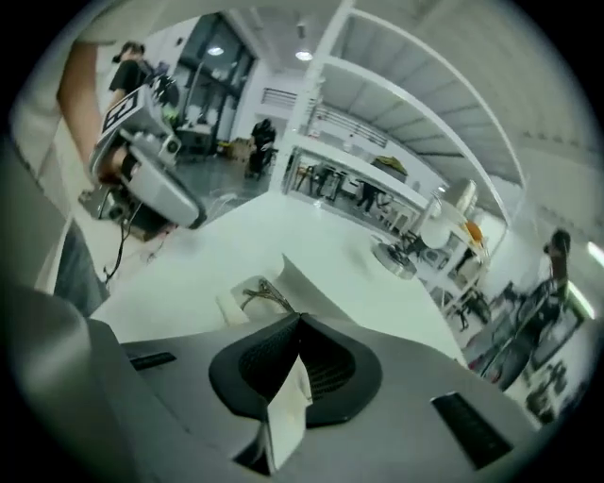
Camera distance of pixel (286, 307)? [inches]

5.3

does pixel (422, 324) sit closer to the lens than pixel (205, 308) does
(Y/N)

N

Estimate how far from the lens pixel (395, 310) is. [inches]

9.0

Now find how far pixel (371, 292) is from pixel (422, 324). [inches]

5.4

What's the 3D distance pixel (250, 259) to pixel (320, 284)? [inches]

4.7

